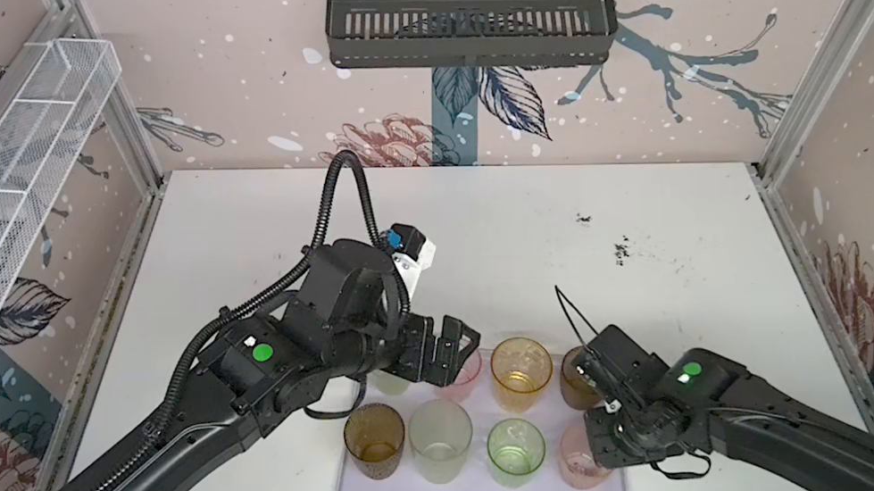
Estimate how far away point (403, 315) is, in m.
0.636
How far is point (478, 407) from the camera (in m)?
0.929
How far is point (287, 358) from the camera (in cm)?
50.6
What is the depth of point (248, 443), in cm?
48.6
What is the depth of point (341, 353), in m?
0.565
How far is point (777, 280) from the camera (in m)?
1.081
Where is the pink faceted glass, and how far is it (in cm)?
(475, 367), 88.1 cm
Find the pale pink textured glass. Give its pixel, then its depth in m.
(580, 468), 0.865 m
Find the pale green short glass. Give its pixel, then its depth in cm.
(387, 383), 93.9 cm
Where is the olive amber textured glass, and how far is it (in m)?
(375, 436), 0.854 m
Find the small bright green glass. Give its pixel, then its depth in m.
(516, 447), 0.874 m
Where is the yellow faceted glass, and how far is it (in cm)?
(518, 370), 94.1 cm
